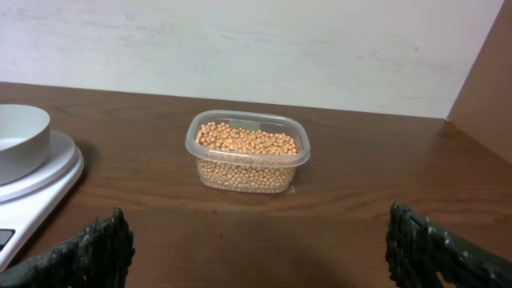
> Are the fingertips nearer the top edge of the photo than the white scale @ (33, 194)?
Nope.
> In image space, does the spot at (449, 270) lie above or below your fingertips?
In the photo, the spot at (449, 270) is below the fingertips.
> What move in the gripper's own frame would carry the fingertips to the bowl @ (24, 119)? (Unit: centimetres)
The hand-frame displacement from the fingertips to the bowl @ (24, 119) is 28.1 cm to the left, 3.3 cm down and 22.3 cm forward.
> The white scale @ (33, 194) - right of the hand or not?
nope
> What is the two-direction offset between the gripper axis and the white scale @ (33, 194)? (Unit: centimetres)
Shift 23.8 cm to the left and 9.5 cm down.
